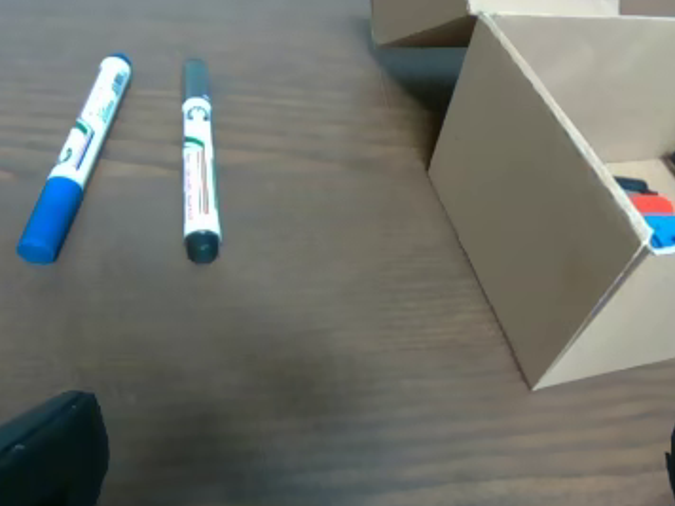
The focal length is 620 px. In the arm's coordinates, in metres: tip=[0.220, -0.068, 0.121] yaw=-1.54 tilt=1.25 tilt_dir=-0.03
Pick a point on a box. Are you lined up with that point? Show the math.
Box: pixel (609, 78)
Where the gripper would land, going straight down: below the picture
Offset right in the picture: about 0.134 m
Offset up in the picture: about 0.238 m
Picture right, in the arm's axes = (cos(yaw), sin(yaw)) = (cos(-1.54), sin(-1.54)) = (0.031, -1.000)
Picture up, in the arm's axes = (-sin(yaw), cos(yaw)) = (1.000, 0.031)
Move = offset right * picture right + offset up * picture up = 0.134 * (0.031, -1.000) + 0.238 * (1.000, 0.031) = (0.242, -0.127) m
New position = tip + move = (0.220, -0.068) + (0.242, -0.127) = (0.462, -0.195) m
Distance to move = sqrt(0.242^2 + (-0.127)^2) = 0.273 m
Lined up (within 0.02 m)? 0.273 >= 0.02, so no
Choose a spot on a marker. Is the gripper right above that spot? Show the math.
Marker: pixel (57, 207)
Where the gripper would land, going straight down: below the picture
Offset right in the picture: about -0.118 m
Offset up in the picture: about 0.142 m
Picture right, in the arm's axes = (cos(yaw), sin(yaw)) = (cos(-1.54), sin(-1.54)) = (0.031, -1.000)
Picture up, in the arm's axes = (-sin(yaw), cos(yaw)) = (1.000, 0.031)
Move = offset right * picture right + offset up * picture up = -0.118 * (0.031, -1.000) + 0.142 * (1.000, 0.031) = (0.138, 0.122) m
New position = tip + move = (0.220, -0.068) + (0.138, 0.122) = (0.358, 0.054) m
Distance to move = sqrt(0.138^2 + 0.122^2) = 0.184 m
Lined up (within 0.02 m)? 0.184 >= 0.02, so no
